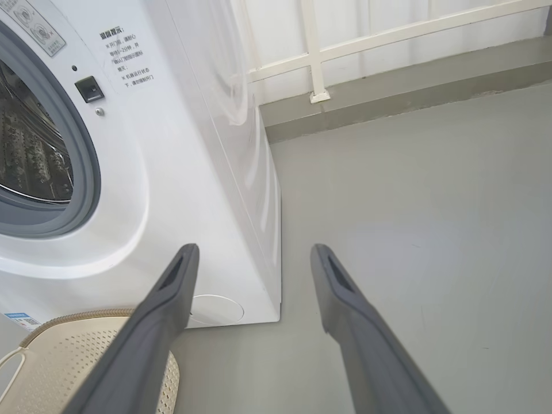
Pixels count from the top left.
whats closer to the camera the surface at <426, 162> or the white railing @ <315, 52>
surface at <426, 162>
